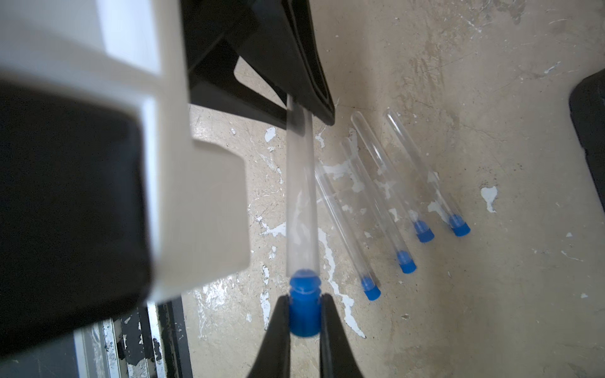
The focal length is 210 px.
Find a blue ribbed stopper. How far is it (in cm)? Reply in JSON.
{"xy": [304, 322], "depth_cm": 8.5}
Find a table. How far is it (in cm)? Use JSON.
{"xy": [459, 311], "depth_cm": 25.2}
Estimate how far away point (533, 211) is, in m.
0.26
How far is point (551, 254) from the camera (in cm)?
25.9
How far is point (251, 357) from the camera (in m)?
0.24
